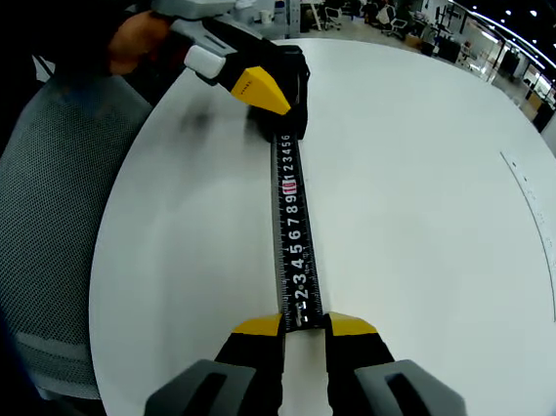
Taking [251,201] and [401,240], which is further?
[251,201]

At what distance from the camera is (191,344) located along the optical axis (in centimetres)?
11.6

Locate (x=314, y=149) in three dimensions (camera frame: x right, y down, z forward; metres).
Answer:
(0.034, -0.056, 0.191)

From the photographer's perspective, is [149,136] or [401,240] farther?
[149,136]

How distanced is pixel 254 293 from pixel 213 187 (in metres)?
0.099

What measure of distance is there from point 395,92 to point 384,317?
0.310 metres

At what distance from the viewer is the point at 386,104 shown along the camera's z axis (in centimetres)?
23.0

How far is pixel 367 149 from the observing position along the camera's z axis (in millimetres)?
187

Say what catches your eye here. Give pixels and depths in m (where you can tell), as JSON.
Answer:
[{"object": "mesh chair", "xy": [46, 242]}, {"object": "power strip", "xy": [544, 233]}, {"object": "blade", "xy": [290, 223], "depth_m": 0.143}, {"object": "case", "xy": [288, 80], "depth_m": 0.154}]

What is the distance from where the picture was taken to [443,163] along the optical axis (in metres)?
0.174

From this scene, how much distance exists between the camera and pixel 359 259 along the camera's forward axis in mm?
137

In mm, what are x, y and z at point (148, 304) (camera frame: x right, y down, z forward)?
(-109, 76, 133)

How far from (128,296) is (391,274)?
21.8 cm

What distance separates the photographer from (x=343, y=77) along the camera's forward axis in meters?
0.270

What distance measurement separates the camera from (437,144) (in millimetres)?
189

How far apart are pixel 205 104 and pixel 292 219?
0.226 meters

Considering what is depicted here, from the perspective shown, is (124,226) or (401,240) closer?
(401,240)

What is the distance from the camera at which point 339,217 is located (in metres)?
0.155
